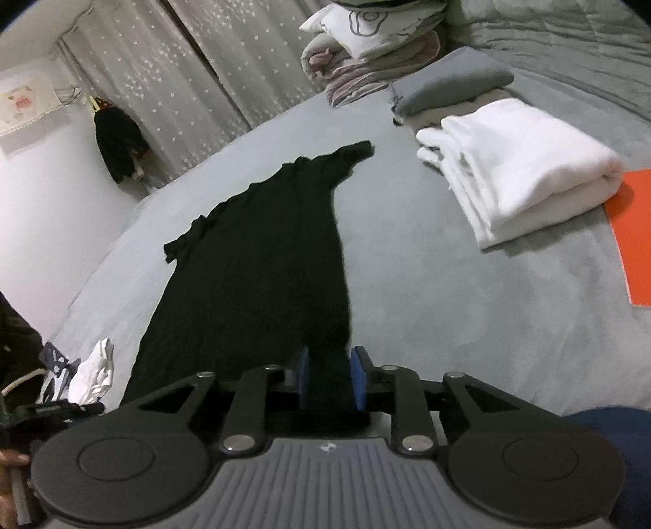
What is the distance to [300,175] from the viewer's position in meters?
0.56

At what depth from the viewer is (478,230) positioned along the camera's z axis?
23.5 centimetres

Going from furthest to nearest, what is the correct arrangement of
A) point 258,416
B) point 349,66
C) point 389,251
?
point 349,66 → point 389,251 → point 258,416

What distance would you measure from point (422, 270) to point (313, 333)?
11.5 centimetres

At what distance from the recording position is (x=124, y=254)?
1.02 metres

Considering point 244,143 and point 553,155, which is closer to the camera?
point 553,155

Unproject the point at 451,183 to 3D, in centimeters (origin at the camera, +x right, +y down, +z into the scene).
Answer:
(11.9, -9.5, 26.2)

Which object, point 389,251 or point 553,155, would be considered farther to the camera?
point 389,251

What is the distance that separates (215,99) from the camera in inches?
84.81

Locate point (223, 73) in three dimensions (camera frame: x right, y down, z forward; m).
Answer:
(-0.872, -1.761, 2.009)

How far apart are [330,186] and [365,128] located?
0.813 feet

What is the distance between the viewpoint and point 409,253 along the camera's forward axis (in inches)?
11.41

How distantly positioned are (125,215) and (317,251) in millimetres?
2769

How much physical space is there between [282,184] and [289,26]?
2.24m

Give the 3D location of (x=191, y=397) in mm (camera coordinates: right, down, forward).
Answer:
(-37, 32, 74)

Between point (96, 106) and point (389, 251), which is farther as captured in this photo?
point (96, 106)

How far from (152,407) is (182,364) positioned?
301mm

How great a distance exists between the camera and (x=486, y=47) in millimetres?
560

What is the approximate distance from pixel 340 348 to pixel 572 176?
241 mm

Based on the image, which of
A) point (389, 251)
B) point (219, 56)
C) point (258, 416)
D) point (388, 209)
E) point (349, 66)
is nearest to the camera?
point (258, 416)

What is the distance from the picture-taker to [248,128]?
2362 millimetres

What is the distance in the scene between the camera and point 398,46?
0.71 m

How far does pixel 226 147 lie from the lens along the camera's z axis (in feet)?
4.81
